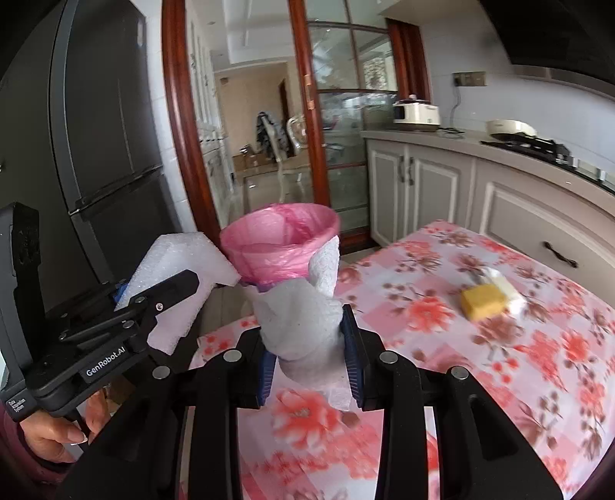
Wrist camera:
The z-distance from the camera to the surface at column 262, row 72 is 418.5 cm.
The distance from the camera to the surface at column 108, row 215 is 49.3 cm.
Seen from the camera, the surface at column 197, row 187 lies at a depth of 116.6 cm.
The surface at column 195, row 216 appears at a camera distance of 120.8 cm.
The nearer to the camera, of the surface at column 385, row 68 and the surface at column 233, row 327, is the surface at column 233, row 327.
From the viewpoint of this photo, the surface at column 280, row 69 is 421.3 cm away.
